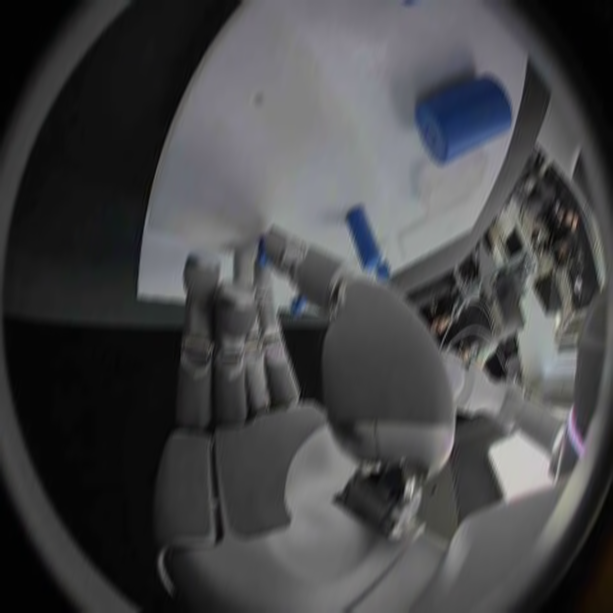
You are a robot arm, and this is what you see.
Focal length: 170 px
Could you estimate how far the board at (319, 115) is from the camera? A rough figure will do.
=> 6 centimeters.
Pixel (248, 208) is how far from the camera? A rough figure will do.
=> 10 centimeters.
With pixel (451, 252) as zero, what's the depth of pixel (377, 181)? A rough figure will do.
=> -23 centimeters.
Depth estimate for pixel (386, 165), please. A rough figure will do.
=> 10 centimeters.
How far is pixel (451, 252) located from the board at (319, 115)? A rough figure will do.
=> 47 centimeters.
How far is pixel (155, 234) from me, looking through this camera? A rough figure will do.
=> 9 centimeters.
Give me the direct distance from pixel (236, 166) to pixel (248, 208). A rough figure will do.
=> 3 centimeters.
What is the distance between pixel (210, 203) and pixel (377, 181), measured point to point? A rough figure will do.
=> 12 centimeters.
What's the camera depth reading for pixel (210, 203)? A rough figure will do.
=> 9 centimeters.
